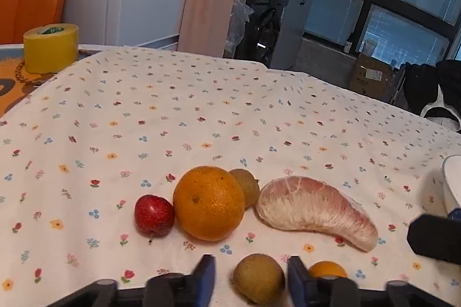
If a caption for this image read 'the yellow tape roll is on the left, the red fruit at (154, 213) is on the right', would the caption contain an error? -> no
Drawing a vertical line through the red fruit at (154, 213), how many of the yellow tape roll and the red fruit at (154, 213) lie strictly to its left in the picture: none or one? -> one
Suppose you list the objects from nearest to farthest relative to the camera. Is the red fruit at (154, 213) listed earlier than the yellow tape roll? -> yes
